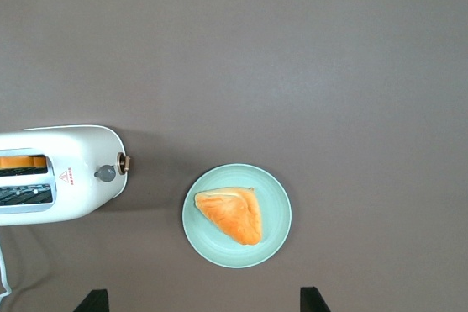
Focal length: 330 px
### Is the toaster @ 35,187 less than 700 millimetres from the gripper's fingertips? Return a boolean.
true

